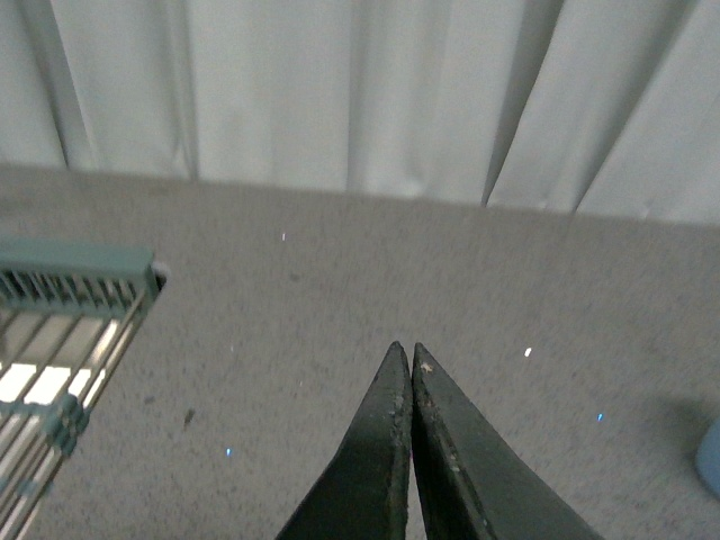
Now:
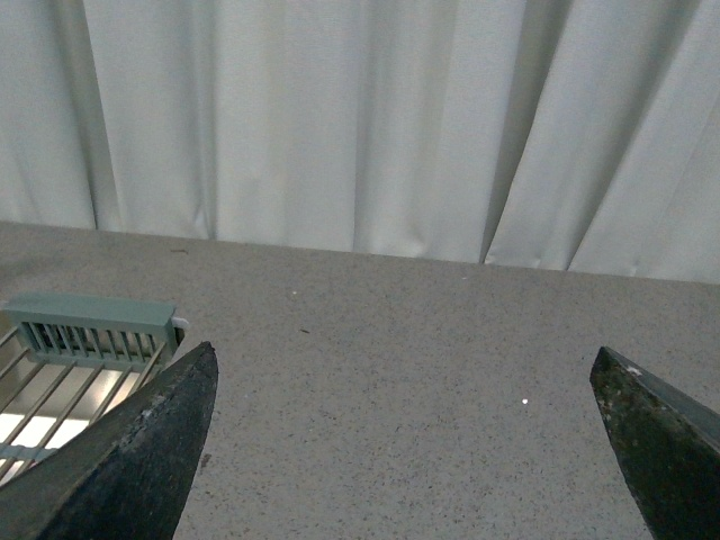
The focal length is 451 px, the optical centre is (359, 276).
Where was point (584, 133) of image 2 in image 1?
[604, 57]
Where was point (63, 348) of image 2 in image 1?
[37, 296]
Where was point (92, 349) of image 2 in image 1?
[69, 297]
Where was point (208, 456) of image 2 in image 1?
[193, 412]
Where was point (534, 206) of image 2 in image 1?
[544, 142]
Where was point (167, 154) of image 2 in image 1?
[138, 82]
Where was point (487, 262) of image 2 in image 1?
[491, 203]
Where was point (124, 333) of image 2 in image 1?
[102, 281]
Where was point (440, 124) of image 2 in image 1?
[443, 46]
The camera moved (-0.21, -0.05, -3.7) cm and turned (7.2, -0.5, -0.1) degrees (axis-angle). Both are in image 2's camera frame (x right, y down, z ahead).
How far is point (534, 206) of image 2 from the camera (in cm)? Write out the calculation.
Match in image 1: (544, 142)
Lens distortion: small
Without the rotation = (544, 142) rotated by (-7.2, 0.5, 0.1) degrees = (543, 202)
Disparity in x = 543 - 534 = 9 px, too small to triangulate
Estimated depth: about 60.8 cm
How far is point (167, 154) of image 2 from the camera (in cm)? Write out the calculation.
Match in image 1: (138, 82)
Lens distortion: small
Without the rotation = (138, 82) rotated by (-7.2, 0.5, 0.1) degrees = (153, 146)
Disparity in x = 153 - 167 = -14 px
Pixels from centre = 153 - 359 = -206 px
Depth = (focal length * move right - pixels from centre * move ahead) / disparity = (451 * (-0.21) - (-206) * (-3.7)) / (-14) = (-94.71 - 762.2) / (-14) = -856.91 / (-14) = 61.2 cm
